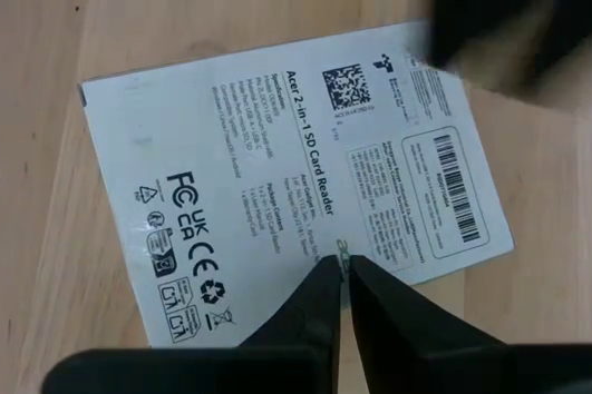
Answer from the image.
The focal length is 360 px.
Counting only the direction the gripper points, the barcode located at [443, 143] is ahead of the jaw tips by 0.6 in.
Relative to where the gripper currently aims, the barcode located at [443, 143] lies 1.3 in to the right and 1.4 in up.
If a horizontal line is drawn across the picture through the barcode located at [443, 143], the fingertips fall below it.
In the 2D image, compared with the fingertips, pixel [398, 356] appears lower.
